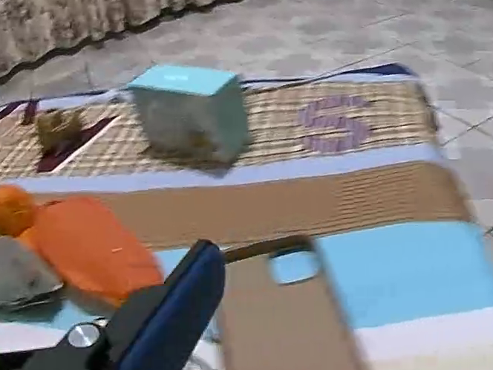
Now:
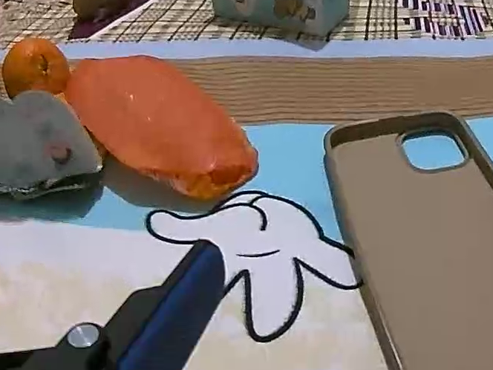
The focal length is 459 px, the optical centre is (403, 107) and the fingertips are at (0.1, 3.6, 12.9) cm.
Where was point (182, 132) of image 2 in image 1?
[111, 260]
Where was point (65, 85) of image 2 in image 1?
[32, 222]
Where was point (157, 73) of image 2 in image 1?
[94, 212]
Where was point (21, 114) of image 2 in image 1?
[1, 253]
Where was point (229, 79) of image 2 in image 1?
[150, 211]
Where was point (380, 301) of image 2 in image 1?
out of view
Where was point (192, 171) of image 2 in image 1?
[118, 291]
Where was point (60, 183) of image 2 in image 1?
[34, 299]
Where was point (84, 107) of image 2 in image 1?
[45, 241]
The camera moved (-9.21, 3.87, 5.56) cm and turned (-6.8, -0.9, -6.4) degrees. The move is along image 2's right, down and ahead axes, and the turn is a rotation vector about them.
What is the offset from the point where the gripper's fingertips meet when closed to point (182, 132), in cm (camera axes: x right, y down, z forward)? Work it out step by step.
In image 1: (111, 260)
Lens distortion: too large to triangulate
Estimated depth ≈ 20.6 cm
Right of the camera ≈ -10.8 cm
Down from the camera ≈ 1.2 cm
From the fingertips = (right, down, depth) - fingertips = (-10.8, 1.2, 20.6) - (0.1, 3.6, 12.9) = (-10.9, -2.4, 7.7) cm
Would closing now pinch that exact spot? no
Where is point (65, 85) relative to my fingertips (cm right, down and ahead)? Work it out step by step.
In image 1: (32, 222)
Lens distortion: too large to triangulate
Estimated depth ≈ 23.0 cm
Right of the camera ≈ -21.2 cm
Down from the camera ≈ -1.4 cm
From the fingertips = (right, down, depth) - fingertips = (-21.2, -1.4, 23.0) - (0.1, 3.6, 12.9) = (-21.3, -5.0, 10.1) cm
Would closing now pinch that exact spot? no
